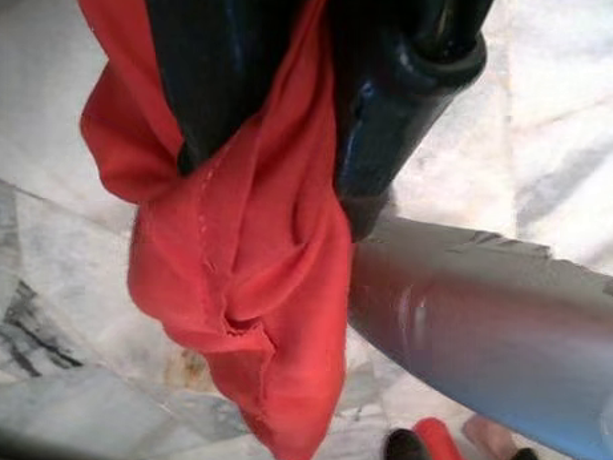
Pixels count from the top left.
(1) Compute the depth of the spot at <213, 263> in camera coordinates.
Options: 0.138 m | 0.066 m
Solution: 0.066 m
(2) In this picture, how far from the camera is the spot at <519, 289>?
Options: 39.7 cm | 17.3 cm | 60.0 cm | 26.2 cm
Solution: 26.2 cm
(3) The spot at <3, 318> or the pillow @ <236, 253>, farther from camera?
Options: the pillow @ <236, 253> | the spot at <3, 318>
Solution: the spot at <3, 318>
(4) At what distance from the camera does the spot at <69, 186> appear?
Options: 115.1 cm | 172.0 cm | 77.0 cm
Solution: 77.0 cm
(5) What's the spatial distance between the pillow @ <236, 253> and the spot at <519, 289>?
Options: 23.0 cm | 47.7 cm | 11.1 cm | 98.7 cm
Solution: 23.0 cm
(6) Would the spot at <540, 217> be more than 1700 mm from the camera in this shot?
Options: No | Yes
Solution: No
